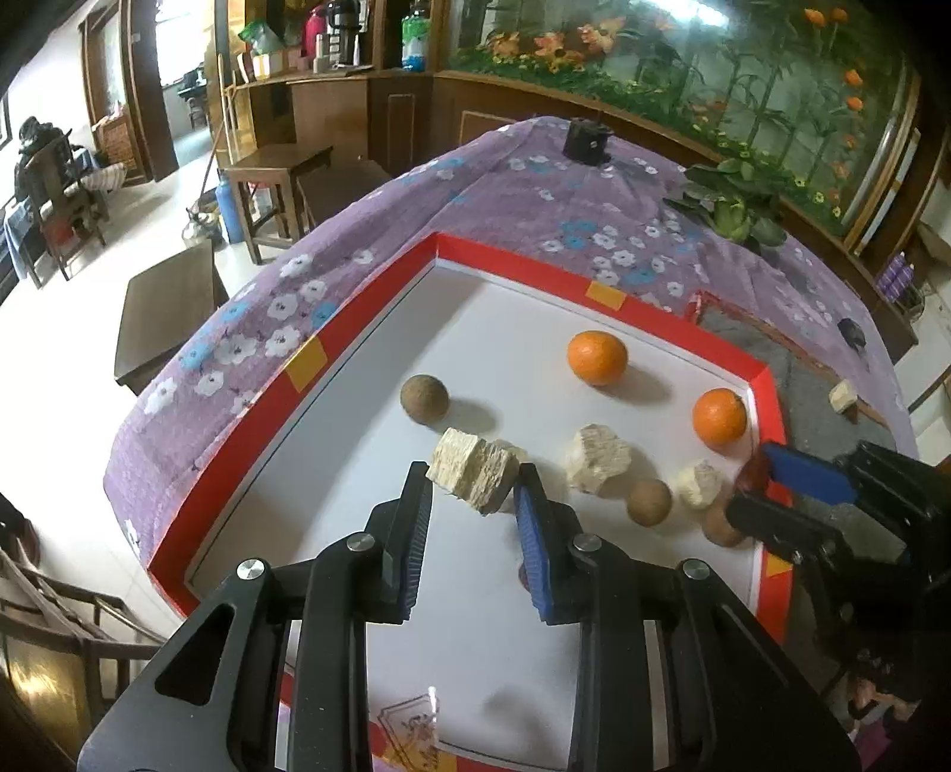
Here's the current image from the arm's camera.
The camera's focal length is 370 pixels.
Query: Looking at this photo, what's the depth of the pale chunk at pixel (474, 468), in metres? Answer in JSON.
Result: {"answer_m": 0.104}
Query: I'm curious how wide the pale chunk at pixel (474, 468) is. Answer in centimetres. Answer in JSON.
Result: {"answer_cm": 2.6}
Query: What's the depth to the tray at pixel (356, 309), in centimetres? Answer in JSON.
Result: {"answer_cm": 18.9}
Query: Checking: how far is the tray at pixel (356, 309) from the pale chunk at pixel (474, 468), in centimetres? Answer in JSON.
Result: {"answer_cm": 12.5}
